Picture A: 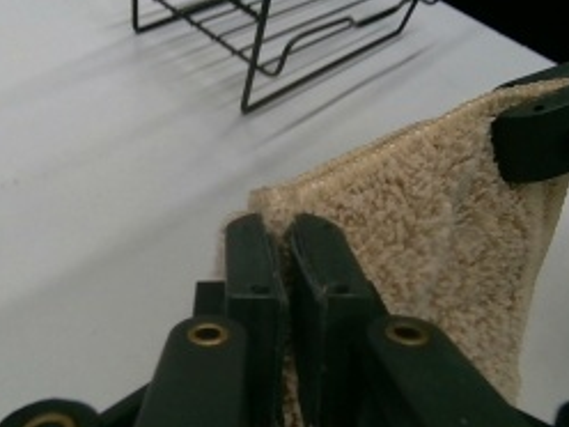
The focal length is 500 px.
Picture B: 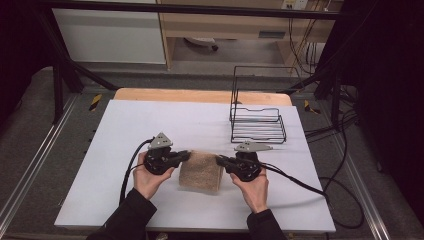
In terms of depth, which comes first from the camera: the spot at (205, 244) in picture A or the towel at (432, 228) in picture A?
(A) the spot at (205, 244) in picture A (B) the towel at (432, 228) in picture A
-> B
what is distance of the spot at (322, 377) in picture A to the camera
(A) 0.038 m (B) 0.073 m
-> B
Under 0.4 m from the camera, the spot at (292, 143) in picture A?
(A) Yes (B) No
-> A
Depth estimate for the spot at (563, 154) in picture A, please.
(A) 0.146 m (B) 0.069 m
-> A
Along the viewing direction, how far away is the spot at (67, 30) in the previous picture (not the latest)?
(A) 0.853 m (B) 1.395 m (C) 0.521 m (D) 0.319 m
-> D
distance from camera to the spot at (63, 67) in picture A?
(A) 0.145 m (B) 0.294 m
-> B
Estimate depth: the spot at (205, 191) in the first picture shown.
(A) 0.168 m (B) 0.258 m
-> B
